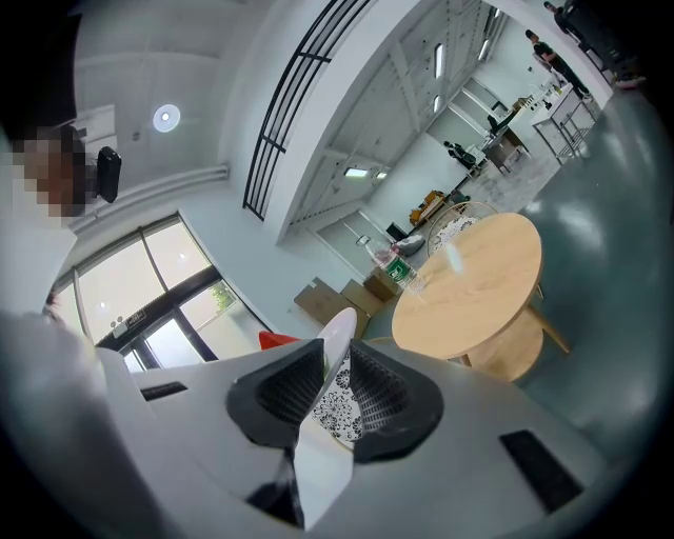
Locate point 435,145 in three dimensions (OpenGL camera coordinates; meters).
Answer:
(3.311, 3.989, -4.115)

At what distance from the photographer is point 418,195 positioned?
17.194 feet

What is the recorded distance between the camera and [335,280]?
3285 millimetres

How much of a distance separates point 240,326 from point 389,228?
5.50 meters

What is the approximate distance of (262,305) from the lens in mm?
2291

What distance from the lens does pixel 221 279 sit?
7.771 ft

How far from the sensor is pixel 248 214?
10.051 feet

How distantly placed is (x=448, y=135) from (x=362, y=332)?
637.9cm

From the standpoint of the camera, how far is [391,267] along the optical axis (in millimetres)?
593

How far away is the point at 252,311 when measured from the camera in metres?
2.33

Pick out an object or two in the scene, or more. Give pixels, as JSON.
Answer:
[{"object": "watermelon", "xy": [276, 340]}, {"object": "plate", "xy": [335, 340]}]

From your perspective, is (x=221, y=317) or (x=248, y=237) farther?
(x=248, y=237)

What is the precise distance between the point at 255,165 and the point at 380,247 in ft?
10.04

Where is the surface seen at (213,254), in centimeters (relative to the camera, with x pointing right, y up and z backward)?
(-208.8, 16.8, -229.3)

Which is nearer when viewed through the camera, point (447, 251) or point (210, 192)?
point (447, 251)

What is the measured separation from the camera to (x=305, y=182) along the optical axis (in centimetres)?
223.0

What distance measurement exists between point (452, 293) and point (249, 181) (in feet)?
11.54

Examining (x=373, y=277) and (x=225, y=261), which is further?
(x=373, y=277)
